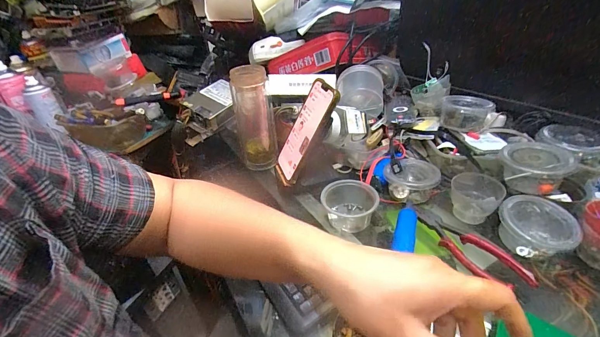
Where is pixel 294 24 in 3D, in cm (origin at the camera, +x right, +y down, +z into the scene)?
(-1.1, -29.8, 63.1)

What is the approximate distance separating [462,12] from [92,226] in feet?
1.875

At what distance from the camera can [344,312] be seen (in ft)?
0.777

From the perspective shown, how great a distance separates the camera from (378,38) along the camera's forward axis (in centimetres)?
59.9

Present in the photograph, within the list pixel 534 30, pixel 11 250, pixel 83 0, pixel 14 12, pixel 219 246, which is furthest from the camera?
pixel 14 12

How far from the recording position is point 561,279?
1.279 feet

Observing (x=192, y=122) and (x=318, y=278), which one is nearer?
(x=318, y=278)

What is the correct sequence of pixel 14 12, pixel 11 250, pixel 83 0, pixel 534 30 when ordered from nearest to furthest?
1. pixel 11 250
2. pixel 534 30
3. pixel 83 0
4. pixel 14 12

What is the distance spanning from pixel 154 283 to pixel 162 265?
10.0 centimetres

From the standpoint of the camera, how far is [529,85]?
1.501 feet

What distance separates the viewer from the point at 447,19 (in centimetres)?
52.2

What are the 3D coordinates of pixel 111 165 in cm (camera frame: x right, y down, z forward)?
(-18.1, -0.3, 29.2)

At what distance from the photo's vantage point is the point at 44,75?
0.757 meters

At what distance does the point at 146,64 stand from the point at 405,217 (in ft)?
2.658

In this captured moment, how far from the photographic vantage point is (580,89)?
0.425 meters

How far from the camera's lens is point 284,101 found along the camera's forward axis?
0.583m

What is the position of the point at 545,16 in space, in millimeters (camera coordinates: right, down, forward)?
(330, -204, 410)

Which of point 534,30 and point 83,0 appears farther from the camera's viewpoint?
point 83,0

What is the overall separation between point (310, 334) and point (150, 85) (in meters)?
0.767

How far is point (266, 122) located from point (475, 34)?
37.3cm

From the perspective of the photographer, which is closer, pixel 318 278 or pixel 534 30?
pixel 318 278

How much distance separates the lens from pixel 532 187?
1.297 feet

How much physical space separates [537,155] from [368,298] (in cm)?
32.8
